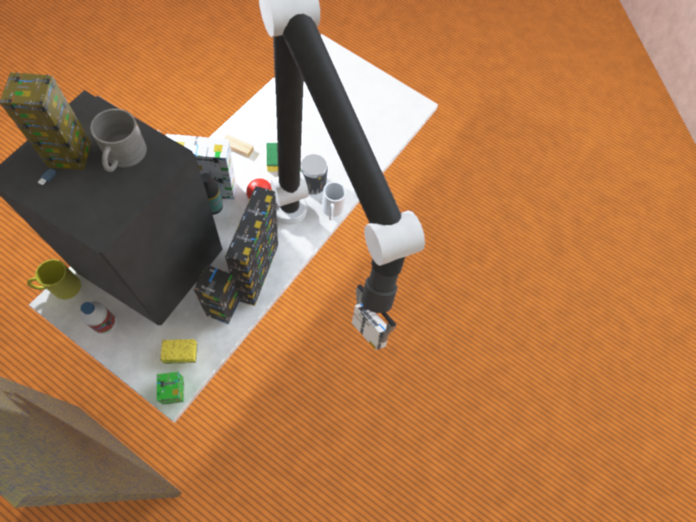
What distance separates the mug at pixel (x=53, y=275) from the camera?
141cm.
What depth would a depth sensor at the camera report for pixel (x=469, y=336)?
235cm.
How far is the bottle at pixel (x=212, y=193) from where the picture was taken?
147cm.
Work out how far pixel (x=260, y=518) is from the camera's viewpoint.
196cm.
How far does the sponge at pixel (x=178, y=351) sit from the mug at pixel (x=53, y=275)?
42cm.
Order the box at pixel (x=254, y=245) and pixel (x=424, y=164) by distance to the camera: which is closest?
The box at pixel (x=254, y=245).
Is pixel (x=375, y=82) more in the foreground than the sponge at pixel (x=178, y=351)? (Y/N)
N.
